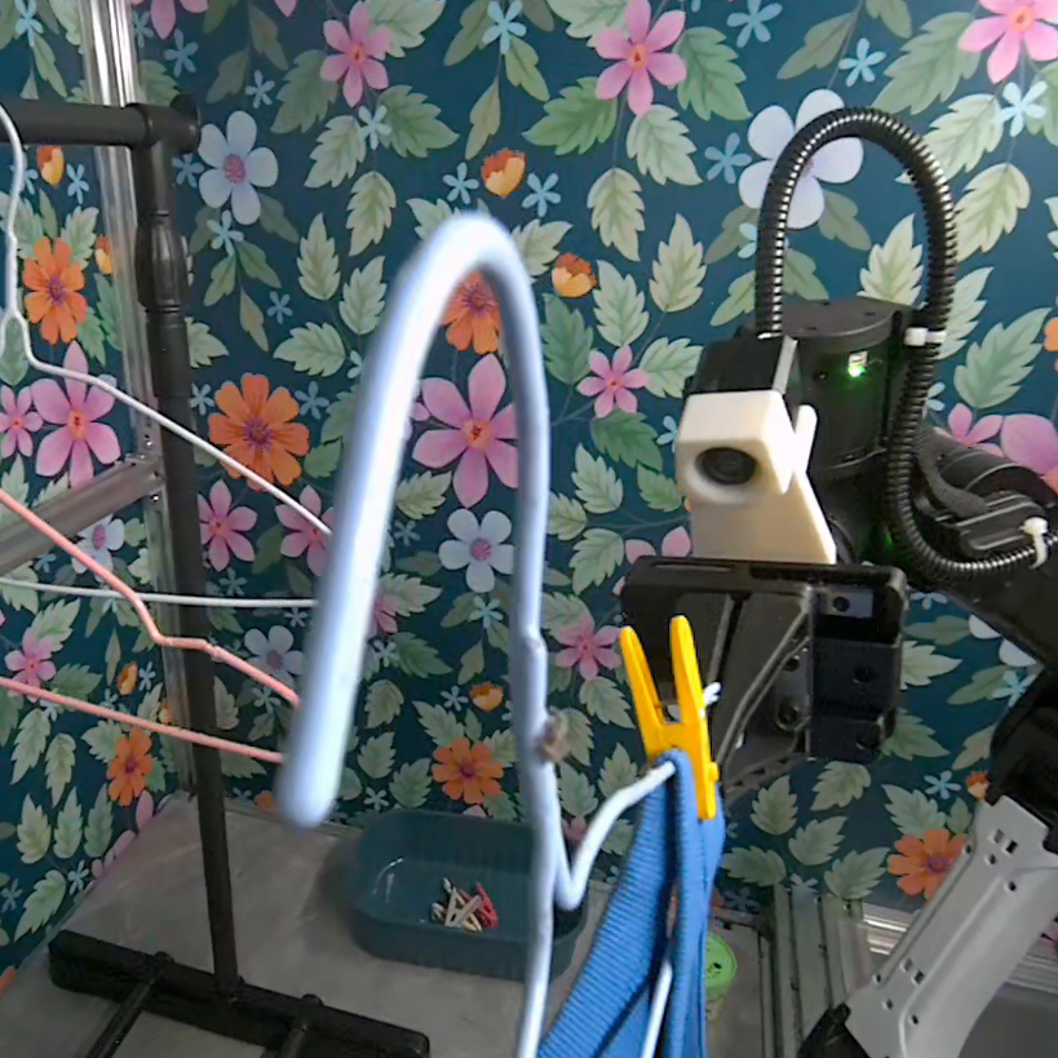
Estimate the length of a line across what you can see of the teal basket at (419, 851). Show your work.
True size ≈ 17.1 cm
Opposite edges: (428, 965), (452, 814)
Size in pixels = √((452 - 428)² + (965 - 814)²) = 153 px
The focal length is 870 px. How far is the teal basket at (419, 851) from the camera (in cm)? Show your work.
Distance = focal length × true size / size in pixels = 870 × 17.1 / 153 = 97.2 cm
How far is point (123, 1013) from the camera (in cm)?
80.7
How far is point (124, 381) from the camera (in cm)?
96.1
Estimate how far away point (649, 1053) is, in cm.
24.3
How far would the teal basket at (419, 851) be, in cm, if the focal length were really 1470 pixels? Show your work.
Distance = focal length × true size / size in pixels = 1470 × 17.1 / 153 = 164.3 cm
